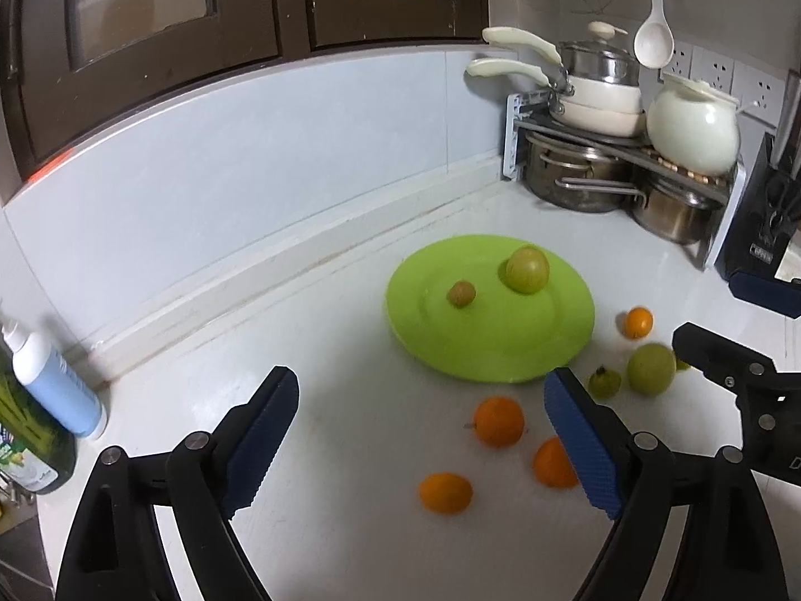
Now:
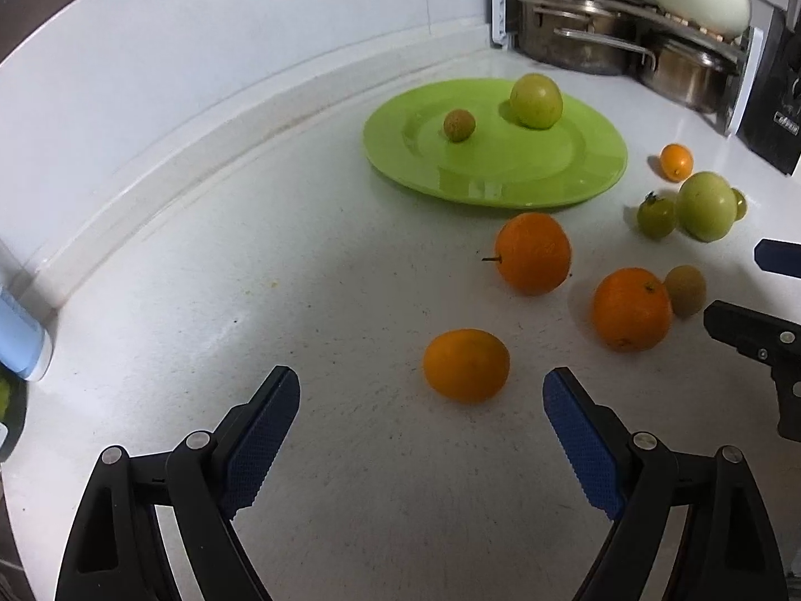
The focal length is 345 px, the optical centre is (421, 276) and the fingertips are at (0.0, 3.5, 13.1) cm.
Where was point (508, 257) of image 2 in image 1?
[482, 424]
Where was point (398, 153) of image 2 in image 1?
[411, 317]
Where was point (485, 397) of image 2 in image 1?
[460, 510]
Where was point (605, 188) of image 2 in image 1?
[573, 353]
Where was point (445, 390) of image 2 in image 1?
[432, 505]
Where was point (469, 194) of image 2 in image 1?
[463, 366]
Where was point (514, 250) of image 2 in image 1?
[487, 422]
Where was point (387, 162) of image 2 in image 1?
[402, 328]
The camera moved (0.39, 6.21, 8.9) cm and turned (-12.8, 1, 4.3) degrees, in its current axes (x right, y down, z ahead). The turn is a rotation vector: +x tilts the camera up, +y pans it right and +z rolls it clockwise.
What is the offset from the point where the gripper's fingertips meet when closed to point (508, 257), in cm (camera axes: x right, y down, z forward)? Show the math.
Same point in image 1: (482, 424)
Lens distortion: too large to triangulate
Estimated depth ≈ 16.2 cm
Right of the camera = (x − centre x) × depth ÷ focal length = (508 − 421) × 16.2 ÷ 345 = 4.1 cm
Down from the camera = (y − centre y) × depth ÷ focal length = (257 − 276) × 16.2 ÷ 345 = -0.9 cm
From the fingertips = (right, down, depth) − fingertips = (4.1, -0.9, 16.2) − (0.0, 3.5, 13.1) = (4.1, -4.4, 3.1) cm
Between the fingers? no
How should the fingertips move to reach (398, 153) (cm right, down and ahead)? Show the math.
Same point in image 1: (411, 317)
Lens distortion: too large to triangulate
Estimated depth ≈ 25.0 cm
Right of the camera ≈ -1.8 cm
Down from the camera ≈ -9.3 cm
From the fingertips = (right, down, depth) − fingertips = (-1.8, -9.3, 25.0) − (0.0, 3.5, 13.1) = (-1.8, -12.8, 11.9) cm
Between the fingers? no
